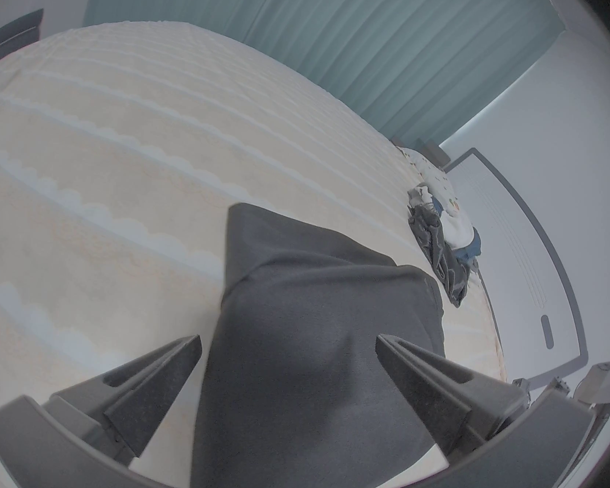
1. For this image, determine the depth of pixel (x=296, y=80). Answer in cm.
63.2
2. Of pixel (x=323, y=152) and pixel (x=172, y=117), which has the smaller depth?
pixel (x=172, y=117)
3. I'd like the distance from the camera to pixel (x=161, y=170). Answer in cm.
12.4
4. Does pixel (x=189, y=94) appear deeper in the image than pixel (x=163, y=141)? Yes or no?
Yes.
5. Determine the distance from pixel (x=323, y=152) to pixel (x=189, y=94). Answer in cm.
23.5
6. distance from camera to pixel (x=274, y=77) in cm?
47.3
